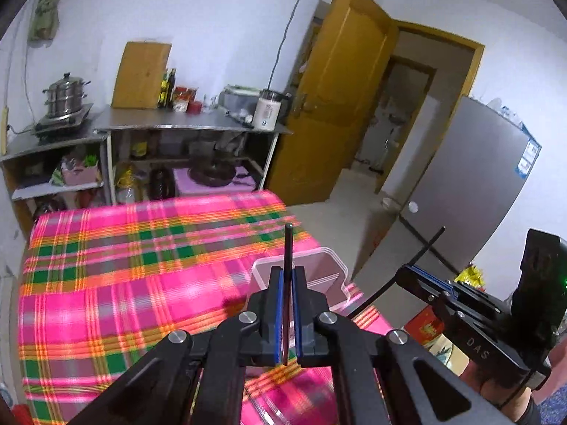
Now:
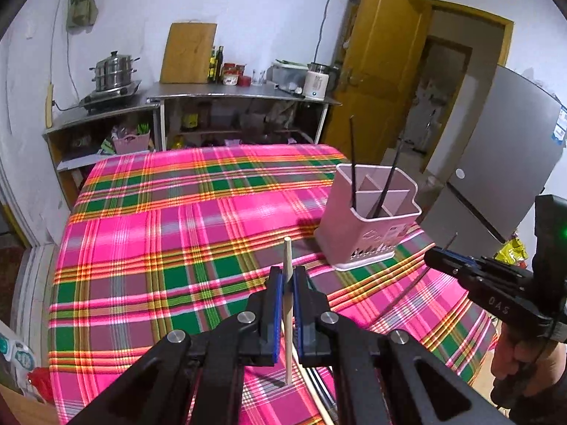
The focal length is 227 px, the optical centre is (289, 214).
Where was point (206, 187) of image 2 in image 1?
[136, 260]
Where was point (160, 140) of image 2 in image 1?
[107, 173]
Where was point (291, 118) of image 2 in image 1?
[242, 145]
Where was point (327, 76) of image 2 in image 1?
[278, 104]
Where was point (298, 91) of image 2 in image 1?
[248, 119]
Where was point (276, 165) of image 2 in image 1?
[208, 226]
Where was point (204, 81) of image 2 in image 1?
[154, 107]
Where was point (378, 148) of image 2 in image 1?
[332, 171]
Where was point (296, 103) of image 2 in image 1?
[245, 132]
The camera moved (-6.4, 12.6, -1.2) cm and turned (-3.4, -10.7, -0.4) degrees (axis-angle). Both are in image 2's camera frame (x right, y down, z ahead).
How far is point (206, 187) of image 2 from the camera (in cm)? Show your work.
In image 1: (136, 260)
Lens distortion: too large to triangulate
Depth ~ 45.0 cm
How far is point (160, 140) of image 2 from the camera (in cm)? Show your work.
In image 1: (107, 173)
Lens distortion: too large to triangulate
Depth ~ 105.1 cm
